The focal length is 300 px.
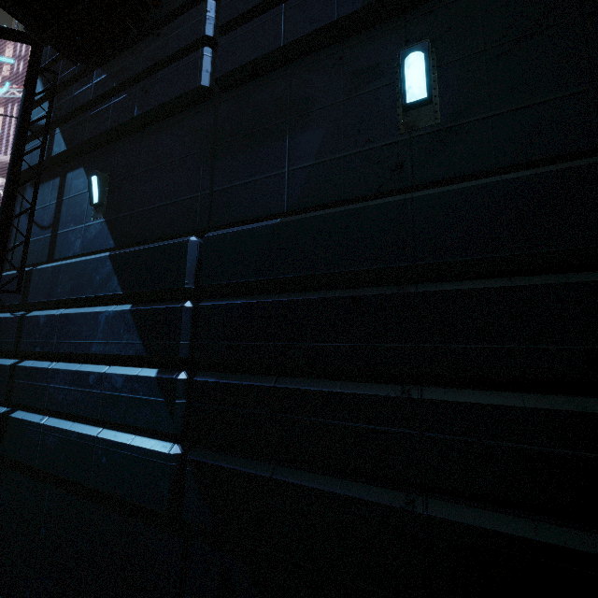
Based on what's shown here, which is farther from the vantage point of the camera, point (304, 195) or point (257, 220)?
point (257, 220)

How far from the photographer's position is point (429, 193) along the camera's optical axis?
9.39ft

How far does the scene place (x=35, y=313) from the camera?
19.1 ft

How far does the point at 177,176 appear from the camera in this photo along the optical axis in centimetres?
486

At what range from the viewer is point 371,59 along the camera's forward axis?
3.62 metres

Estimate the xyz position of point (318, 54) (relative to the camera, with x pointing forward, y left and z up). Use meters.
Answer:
(3.98, -0.25, 3.25)

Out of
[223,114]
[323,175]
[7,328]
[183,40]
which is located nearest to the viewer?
[323,175]

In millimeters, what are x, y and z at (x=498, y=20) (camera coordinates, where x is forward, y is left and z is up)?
(3039, -2028, 2835)

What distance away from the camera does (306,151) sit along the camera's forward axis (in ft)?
12.5

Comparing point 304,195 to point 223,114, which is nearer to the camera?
point 304,195

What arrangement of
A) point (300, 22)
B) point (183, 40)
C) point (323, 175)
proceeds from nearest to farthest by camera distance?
1. point (323, 175)
2. point (300, 22)
3. point (183, 40)

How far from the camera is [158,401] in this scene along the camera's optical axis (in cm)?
399

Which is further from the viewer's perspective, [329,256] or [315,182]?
[315,182]

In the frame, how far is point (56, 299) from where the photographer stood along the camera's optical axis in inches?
216

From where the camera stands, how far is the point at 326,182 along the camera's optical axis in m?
3.62

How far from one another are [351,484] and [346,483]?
2.1 inches

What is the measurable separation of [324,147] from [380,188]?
97cm

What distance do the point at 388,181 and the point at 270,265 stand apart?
5.29 ft

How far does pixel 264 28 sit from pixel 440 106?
2.83 meters

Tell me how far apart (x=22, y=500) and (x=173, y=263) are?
208 inches

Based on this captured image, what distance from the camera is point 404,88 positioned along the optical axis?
331cm

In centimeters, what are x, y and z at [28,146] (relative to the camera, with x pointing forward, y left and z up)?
(706, 639, 361)

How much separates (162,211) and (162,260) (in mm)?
1023
